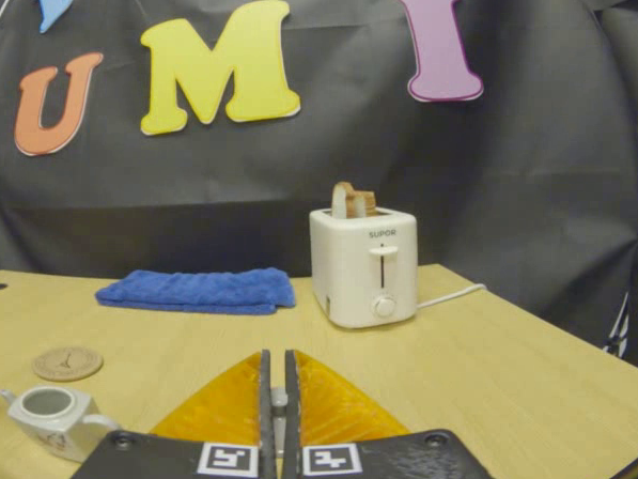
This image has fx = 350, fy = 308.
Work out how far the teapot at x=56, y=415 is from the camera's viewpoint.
about 15.5 cm

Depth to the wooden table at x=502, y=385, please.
about 29.3 cm

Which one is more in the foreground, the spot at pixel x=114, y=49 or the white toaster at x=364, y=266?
the white toaster at x=364, y=266

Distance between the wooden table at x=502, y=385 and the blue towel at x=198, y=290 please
about 54.2 cm

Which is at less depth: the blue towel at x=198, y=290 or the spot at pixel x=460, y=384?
the spot at pixel x=460, y=384

